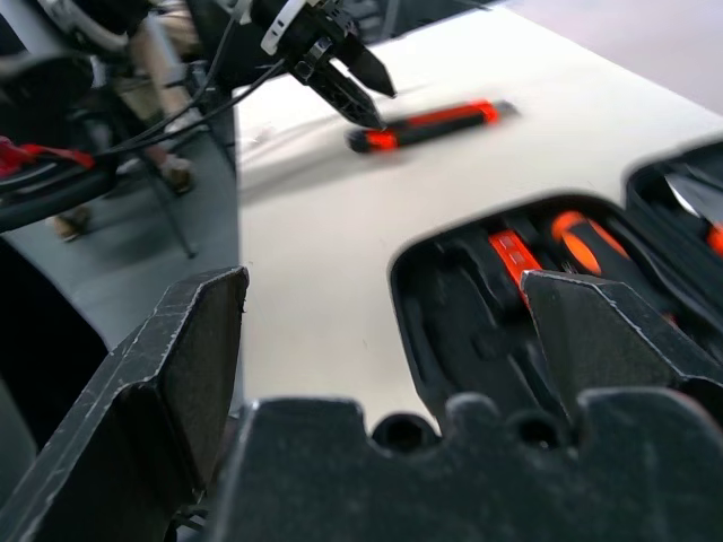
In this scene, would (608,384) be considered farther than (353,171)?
No

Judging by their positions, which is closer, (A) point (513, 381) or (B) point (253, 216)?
(A) point (513, 381)

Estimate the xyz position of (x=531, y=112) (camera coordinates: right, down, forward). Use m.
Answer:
(0.151, -0.136, 0.391)

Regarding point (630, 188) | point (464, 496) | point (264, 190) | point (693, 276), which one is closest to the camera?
point (464, 496)

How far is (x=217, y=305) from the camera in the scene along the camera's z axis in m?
0.081

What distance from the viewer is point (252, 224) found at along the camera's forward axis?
0.376 m

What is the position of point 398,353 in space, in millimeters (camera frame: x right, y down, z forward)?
(22, 47, 248)

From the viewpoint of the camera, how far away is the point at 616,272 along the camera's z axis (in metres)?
0.225

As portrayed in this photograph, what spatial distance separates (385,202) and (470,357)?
0.533 ft

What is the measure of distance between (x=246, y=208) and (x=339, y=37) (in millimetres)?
159

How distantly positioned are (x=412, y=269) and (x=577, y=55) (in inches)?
13.12

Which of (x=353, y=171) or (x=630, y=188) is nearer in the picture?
(x=630, y=188)

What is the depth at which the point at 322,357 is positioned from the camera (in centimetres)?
26.0

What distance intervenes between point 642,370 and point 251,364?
0.235m

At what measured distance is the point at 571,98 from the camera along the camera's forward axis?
15.33 inches

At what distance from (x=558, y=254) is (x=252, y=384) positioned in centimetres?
18.7

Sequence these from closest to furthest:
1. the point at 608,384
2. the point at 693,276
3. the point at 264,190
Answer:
the point at 608,384
the point at 693,276
the point at 264,190

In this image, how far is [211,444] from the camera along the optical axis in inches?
2.94

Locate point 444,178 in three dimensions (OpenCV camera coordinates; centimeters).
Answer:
(6.8, -7.1, 35.5)

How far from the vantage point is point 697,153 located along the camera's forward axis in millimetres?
264

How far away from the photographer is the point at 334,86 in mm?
368

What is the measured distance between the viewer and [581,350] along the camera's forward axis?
0.264ft
